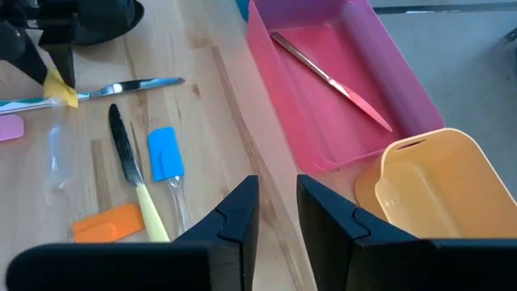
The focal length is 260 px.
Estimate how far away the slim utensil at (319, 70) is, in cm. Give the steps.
Physical size ≈ 22.2 cm
Edges: (272, 33), (390, 126)
Size in pixels = √((390 − 272)² + (126 − 33)²) = 150 px
Distance = focal length × physical size ÷ size in pixels = 260 × 22.2 ÷ 150 = 38.5 cm
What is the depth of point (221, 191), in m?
0.293
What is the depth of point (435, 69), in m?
1.810
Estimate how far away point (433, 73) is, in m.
1.787
